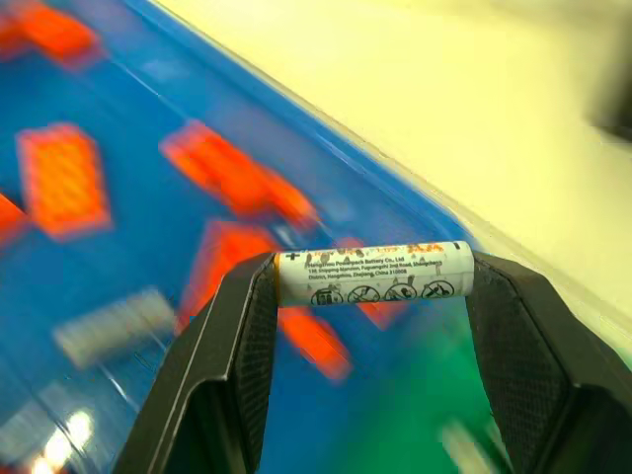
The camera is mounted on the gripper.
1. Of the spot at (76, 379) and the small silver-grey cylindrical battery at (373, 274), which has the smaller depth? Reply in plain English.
Pretty sure it's the small silver-grey cylindrical battery at (373, 274).
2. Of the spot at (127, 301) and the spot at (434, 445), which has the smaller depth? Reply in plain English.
Pretty sure it's the spot at (434, 445).
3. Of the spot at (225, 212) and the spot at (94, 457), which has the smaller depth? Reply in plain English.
Pretty sure it's the spot at (94, 457).
